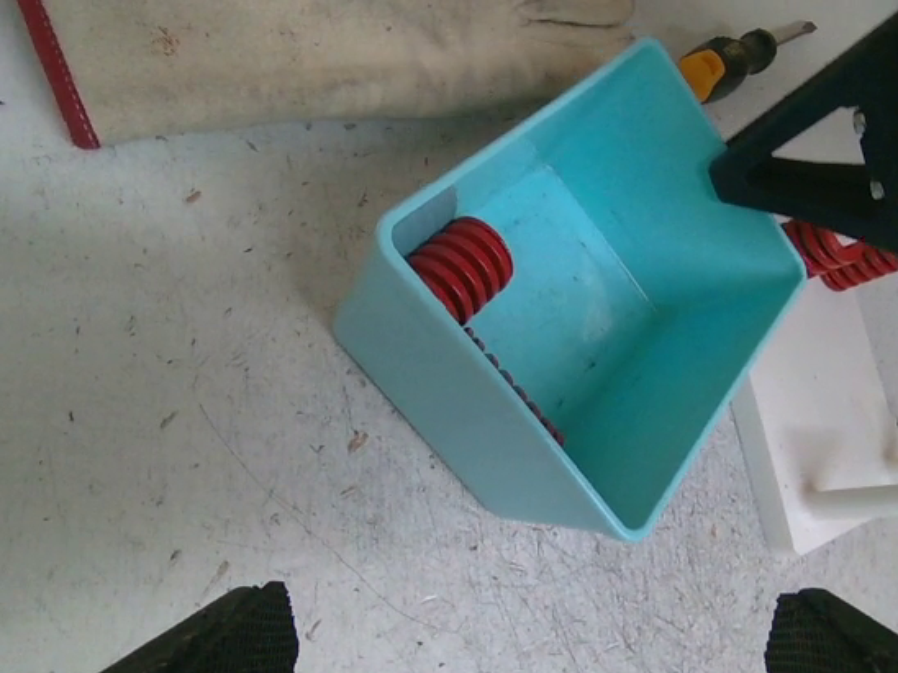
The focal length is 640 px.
Does the end effector need a leftward or rightward shift to align with the glove?
left

how about the glove, up or down from the gripper axis in the gripper cam?
up

Approach-axis distance from fingertips to the glove, please. (Unit: cm)
13.3 centimetres

